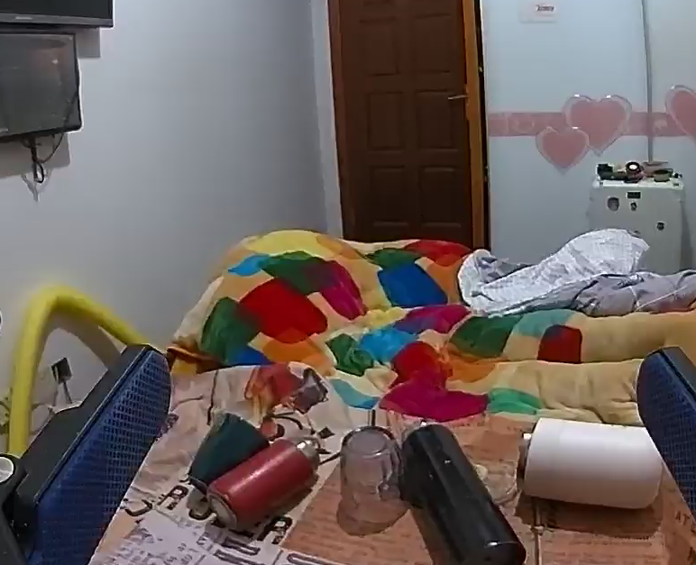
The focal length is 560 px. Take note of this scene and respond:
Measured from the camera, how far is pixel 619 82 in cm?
199.6

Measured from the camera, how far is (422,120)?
2.988 meters

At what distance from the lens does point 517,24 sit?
2.091m

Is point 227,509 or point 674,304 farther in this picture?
point 674,304

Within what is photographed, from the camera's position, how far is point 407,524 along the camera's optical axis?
0.532m

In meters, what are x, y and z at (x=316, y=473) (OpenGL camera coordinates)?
(-0.039, -0.224, -0.627)

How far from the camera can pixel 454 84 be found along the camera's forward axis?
2.845 meters

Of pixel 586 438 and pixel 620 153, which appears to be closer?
pixel 586 438

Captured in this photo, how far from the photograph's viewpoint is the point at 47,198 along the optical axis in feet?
4.898

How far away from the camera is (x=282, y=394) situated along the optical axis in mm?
881

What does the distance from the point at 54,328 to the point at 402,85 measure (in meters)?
2.252

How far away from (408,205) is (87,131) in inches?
77.78

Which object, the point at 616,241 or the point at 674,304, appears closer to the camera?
the point at 674,304

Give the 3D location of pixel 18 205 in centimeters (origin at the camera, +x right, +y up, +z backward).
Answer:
(-95.1, 18.5, -139.2)

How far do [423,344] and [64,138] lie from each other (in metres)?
1.253

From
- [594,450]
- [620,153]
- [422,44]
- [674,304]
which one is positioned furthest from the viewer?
[422,44]

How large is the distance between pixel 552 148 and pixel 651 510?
6.540 ft

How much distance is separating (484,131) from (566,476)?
203.3cm

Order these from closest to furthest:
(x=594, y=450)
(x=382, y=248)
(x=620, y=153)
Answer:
1. (x=594, y=450)
2. (x=382, y=248)
3. (x=620, y=153)

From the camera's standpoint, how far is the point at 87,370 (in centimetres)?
168.8

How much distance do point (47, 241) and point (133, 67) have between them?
70.3 cm

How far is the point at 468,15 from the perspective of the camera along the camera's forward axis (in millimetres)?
2124

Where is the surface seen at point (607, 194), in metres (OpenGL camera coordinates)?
(0.947, 0.305, -1.870)
